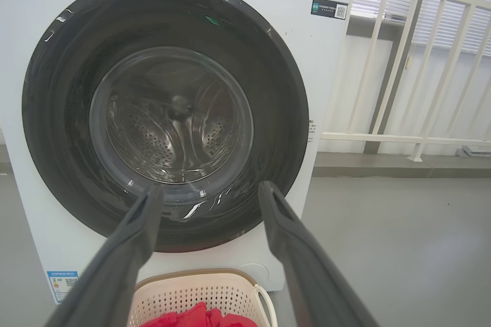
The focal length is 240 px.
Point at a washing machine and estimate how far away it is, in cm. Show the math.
Pixel: (161, 73)
Opposite edges: (5, 139), (318, 139)
Apparent span = 318 - 5 = 313 px
True span ≈ 59.6 cm
Distance = focal length · true span / apparent span = 240 · 59.6 / 313 = 45.7 cm
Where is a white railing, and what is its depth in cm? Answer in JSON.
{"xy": [428, 137], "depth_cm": 165.0}
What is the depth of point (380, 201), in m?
1.223
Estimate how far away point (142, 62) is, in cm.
40.5
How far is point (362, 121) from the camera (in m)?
1.630
